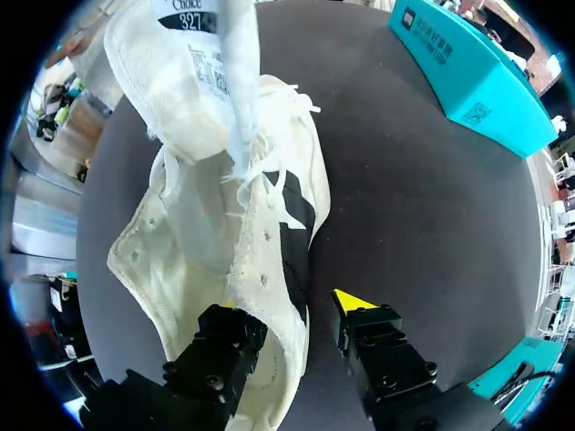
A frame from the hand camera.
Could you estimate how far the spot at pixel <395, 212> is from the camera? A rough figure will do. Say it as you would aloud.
sixteen centimetres

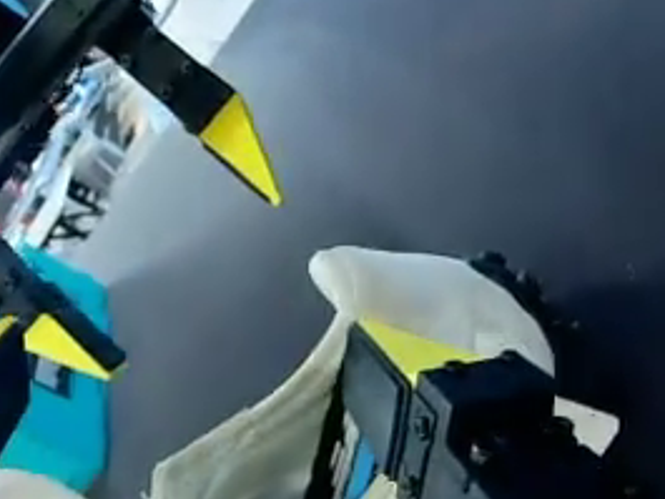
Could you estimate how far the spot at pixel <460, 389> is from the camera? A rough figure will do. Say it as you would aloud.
eight centimetres

